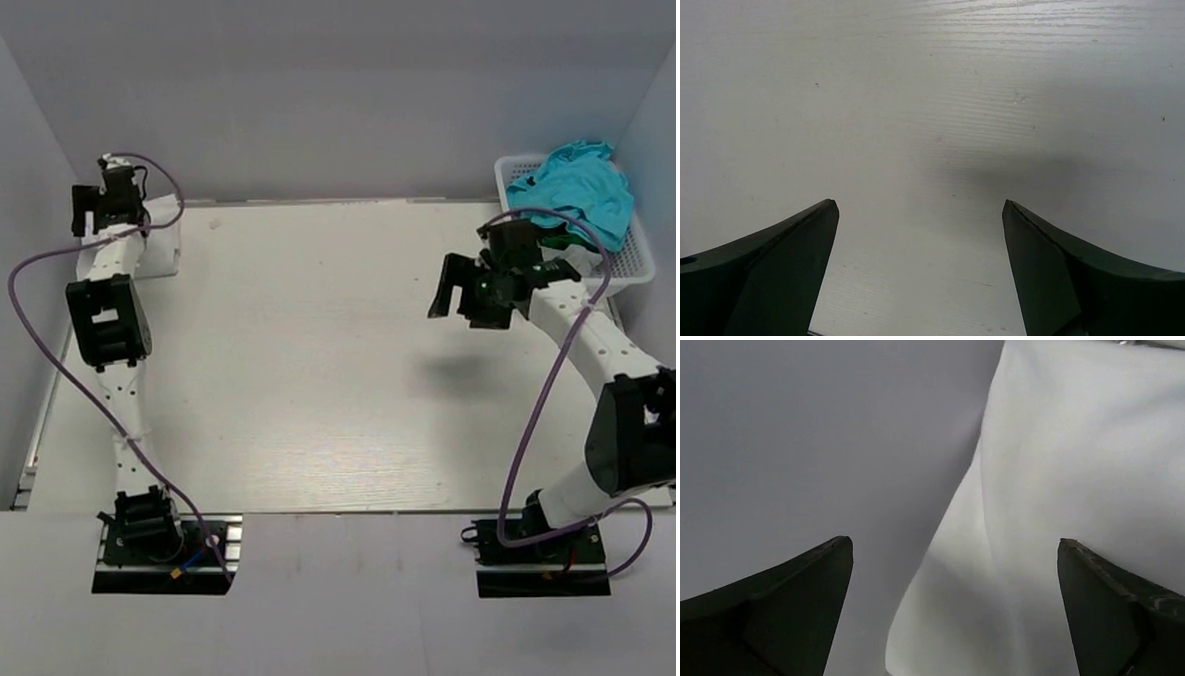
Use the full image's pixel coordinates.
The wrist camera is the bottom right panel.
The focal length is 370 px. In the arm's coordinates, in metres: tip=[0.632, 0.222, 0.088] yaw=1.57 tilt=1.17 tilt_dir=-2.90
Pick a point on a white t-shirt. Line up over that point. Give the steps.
White t-shirt: pixel (1124, 463)
Going straight down, the gripper lands at: (1011, 557)
Offset right in the image ≈ 0.061 m
Offset up in the image ≈ 0.042 m
Image right, in the arm's axes = (cos(yaw), sin(yaw)) = (cos(1.57), sin(1.57)) = (0.001, 1.000)
Image up, in the arm's axes = (-sin(yaw), cos(yaw)) = (-1.000, 0.001)
Move = offset right × image right + offset up × image up = 0.061 × (0.001, 1.000) + 0.042 × (-1.000, 0.001) = (-0.042, 0.061) m
Target = tip + move = (0.632, 0.222) + (-0.042, 0.061) = (0.590, 0.283) m
Length of the move = √((-0.042)² + 0.061²) = 0.074 m
Lined up before the move (within 0.02 m)? 0.074 ≥ 0.02, so no
